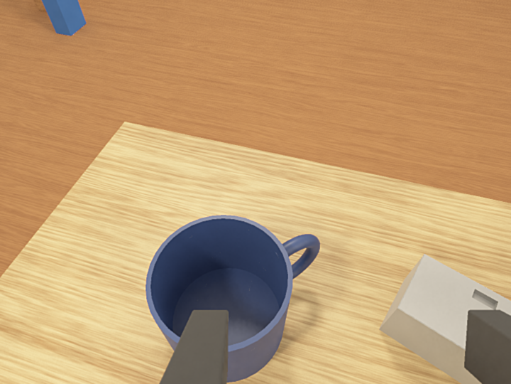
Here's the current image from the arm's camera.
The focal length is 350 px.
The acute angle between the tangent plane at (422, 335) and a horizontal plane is 90°.
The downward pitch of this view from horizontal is 51°.
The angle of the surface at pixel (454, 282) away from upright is 90°.
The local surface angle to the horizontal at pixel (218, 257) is 90°.
